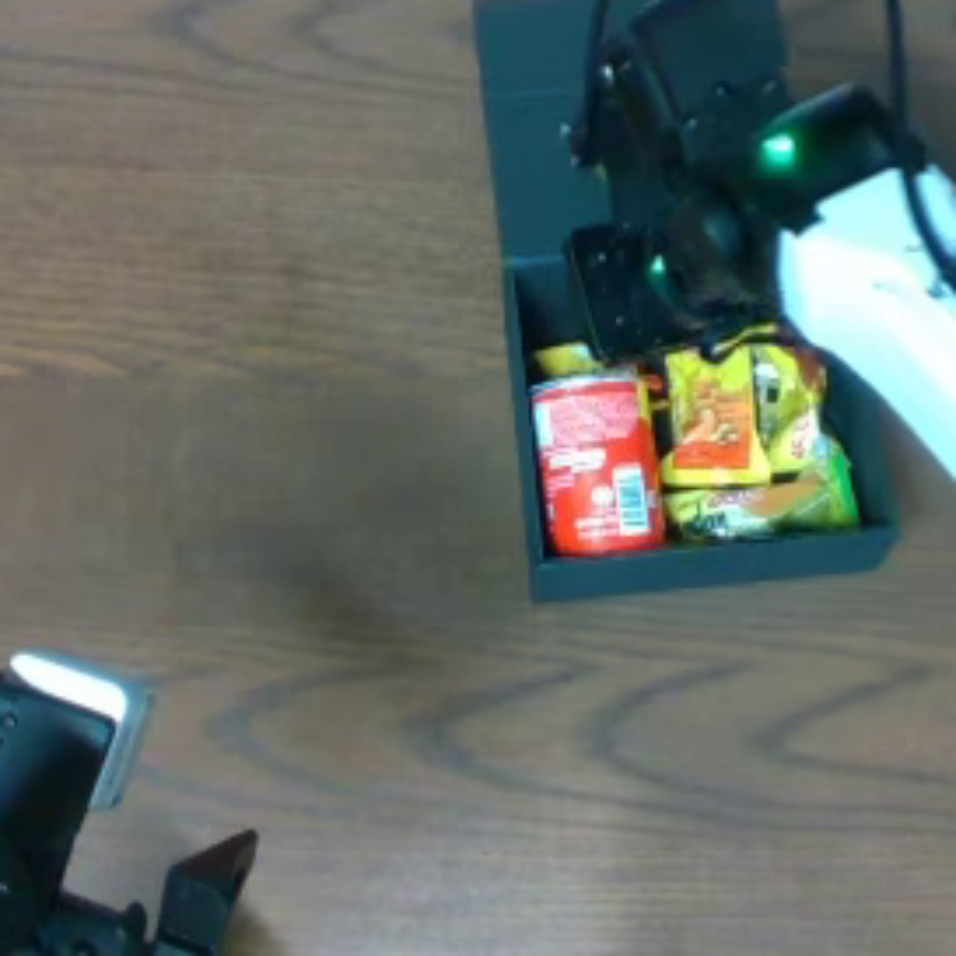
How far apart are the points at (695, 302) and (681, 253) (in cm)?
2.8
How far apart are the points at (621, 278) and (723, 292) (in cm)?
7.3
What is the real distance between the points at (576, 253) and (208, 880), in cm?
35.8
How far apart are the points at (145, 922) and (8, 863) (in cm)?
9.1
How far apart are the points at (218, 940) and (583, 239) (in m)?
0.38
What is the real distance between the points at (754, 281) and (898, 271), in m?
0.08
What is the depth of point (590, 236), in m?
0.75
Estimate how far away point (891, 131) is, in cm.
59.2
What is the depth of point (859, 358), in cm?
58.3
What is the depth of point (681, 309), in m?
0.74
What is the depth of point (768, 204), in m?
0.58
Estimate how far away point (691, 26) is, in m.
0.65
